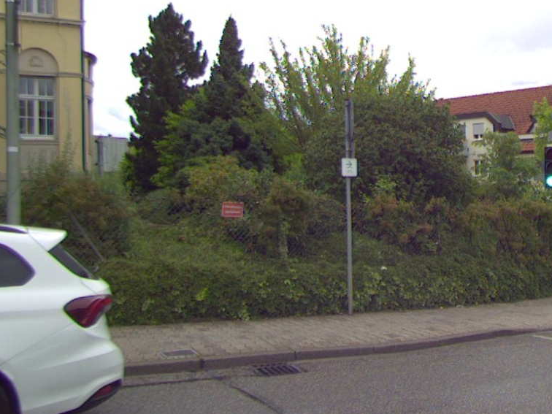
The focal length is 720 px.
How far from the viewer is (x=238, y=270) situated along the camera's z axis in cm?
1003

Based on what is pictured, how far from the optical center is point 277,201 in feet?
33.9

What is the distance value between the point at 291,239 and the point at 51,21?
1386 cm

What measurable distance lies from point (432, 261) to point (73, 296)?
7.79 meters

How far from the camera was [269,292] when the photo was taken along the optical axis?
33.3 feet

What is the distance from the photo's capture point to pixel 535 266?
1329 centimetres

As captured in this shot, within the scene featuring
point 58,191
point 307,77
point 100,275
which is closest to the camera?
point 100,275

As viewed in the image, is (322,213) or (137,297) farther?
(322,213)

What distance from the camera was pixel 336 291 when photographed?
10652 mm

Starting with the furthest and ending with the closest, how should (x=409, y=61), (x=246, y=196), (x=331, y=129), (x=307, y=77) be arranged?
(x=409, y=61) → (x=307, y=77) → (x=331, y=129) → (x=246, y=196)

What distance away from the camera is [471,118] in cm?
5641

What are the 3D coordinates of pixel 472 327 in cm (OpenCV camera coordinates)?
(257, 153, 920)

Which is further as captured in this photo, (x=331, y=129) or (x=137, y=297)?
(x=331, y=129)

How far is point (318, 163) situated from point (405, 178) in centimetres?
162

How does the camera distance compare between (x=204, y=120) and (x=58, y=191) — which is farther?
(x=204, y=120)

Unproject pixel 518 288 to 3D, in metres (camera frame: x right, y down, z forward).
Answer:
(4.50, 1.47, 12.91)

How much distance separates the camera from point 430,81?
59.1ft

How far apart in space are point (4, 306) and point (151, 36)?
19.2 metres

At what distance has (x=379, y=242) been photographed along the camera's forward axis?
1214 cm

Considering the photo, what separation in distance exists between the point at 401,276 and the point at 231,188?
3000 mm

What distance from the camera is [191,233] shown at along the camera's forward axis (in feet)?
40.1

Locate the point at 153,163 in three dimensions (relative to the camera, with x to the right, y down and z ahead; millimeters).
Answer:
(-3659, -1313, 23271)

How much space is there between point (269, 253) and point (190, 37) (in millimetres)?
14899
